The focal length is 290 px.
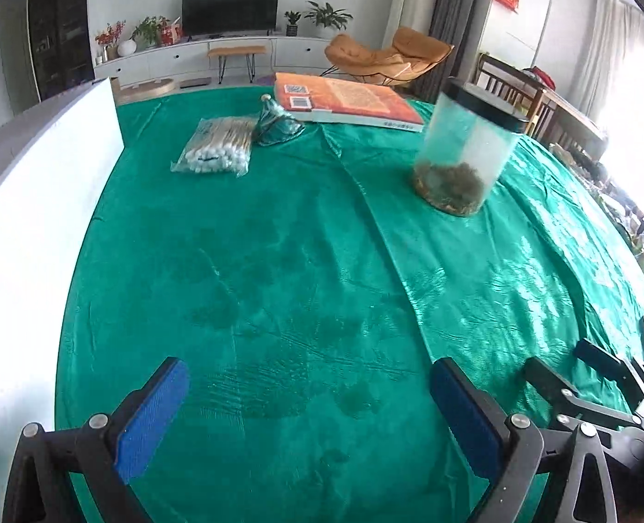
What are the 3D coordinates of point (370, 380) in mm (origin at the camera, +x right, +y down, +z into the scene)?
(27, 64, 145)

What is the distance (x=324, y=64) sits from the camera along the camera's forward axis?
7.162ft

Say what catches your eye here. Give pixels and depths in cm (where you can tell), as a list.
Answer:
- box (17, 246)
- orange book (349, 98): 36.1 cm
- small teal pouch (278, 121): 26.8 cm

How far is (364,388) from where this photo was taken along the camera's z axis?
142 millimetres

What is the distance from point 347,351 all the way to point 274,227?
104mm

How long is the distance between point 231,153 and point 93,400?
216mm

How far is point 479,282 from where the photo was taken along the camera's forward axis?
202 mm

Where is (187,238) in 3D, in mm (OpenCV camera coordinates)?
(-96, -18, 190)

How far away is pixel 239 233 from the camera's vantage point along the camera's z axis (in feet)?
0.65

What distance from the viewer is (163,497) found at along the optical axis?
0.280 ft

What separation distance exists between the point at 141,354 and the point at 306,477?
0.11 metres

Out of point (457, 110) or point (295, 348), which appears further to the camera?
point (457, 110)

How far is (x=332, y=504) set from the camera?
0.325 feet

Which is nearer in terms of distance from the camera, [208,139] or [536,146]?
[208,139]

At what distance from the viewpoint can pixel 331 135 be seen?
0.32m

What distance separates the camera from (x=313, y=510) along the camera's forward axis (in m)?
0.10

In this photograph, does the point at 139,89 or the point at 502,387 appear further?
the point at 139,89

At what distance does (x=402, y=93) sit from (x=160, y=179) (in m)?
2.61
